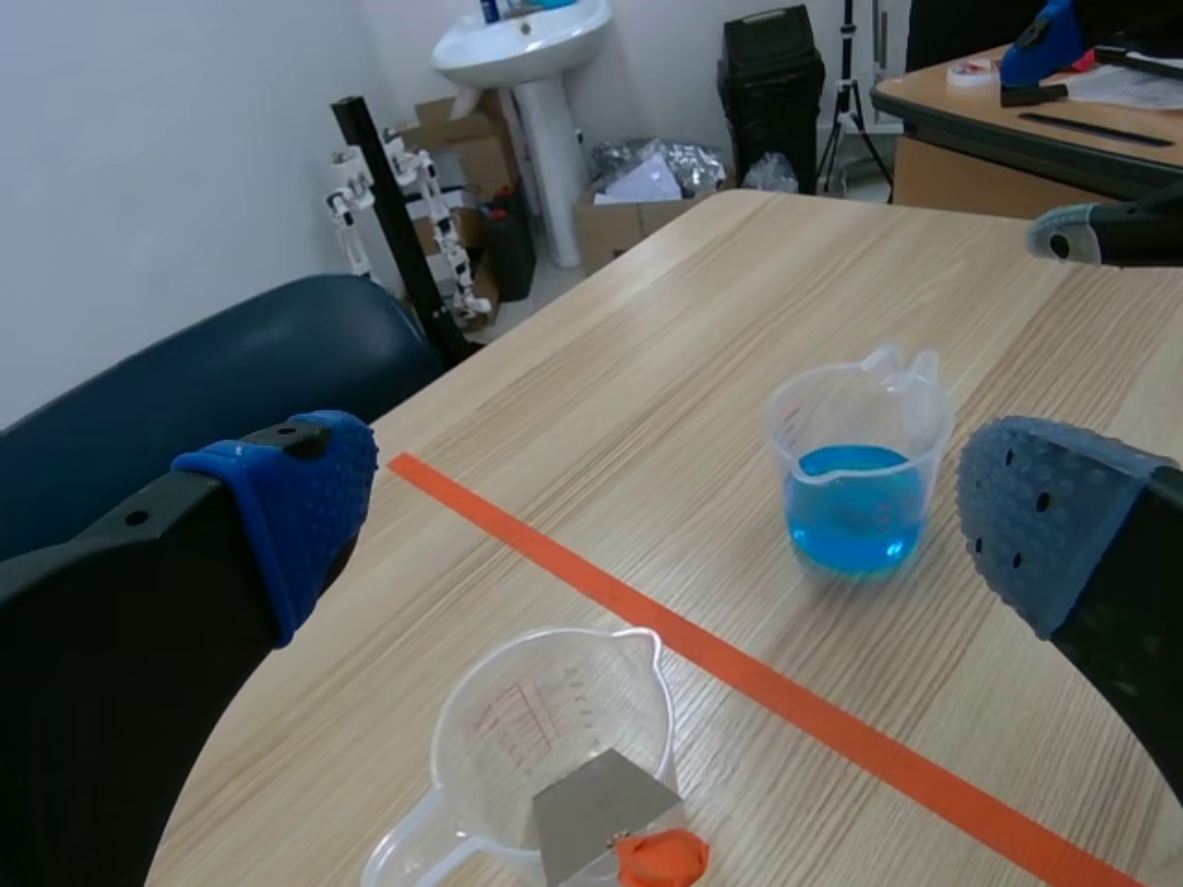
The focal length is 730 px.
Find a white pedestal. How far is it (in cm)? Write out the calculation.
Position in the image: (548, 121)
Endpoints: (537, 178), (586, 167)
Size in pixels = sqrt((586 - 537)**2 + (178 - 167)**2) = 50 px
Actual size ~ 17.0 cm
Depth = focal length * actual size / size in pixels = 730 * 17.0 / 50 = 248.2 cm
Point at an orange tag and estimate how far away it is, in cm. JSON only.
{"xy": [671, 858], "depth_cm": 15.1}
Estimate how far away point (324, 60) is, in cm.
198.1
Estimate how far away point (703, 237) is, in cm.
77.1
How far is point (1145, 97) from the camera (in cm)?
82.7
